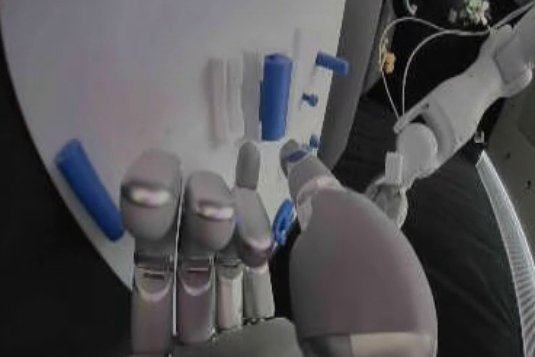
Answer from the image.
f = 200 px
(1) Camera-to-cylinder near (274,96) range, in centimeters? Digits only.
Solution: 15.0
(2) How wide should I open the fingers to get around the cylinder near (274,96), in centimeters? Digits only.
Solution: 2.3
